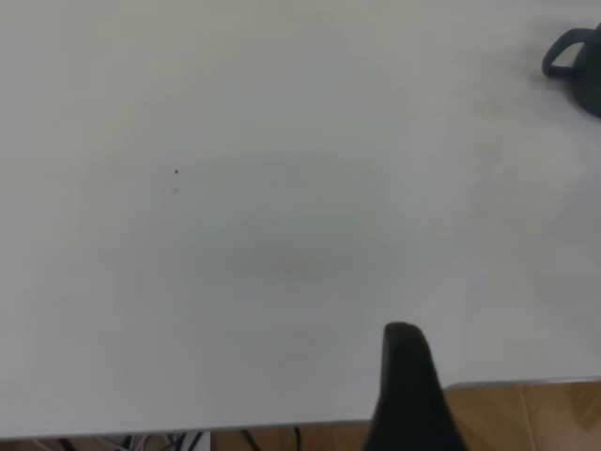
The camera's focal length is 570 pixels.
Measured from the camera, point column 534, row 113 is 57.5 cm away.
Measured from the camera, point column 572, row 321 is 48.7 cm away.
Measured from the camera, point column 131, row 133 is 56.6 cm away.
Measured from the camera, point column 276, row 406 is 45.9 cm away.
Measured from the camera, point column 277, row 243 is 51.7 cm away.
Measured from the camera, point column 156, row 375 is 47.0 cm away.
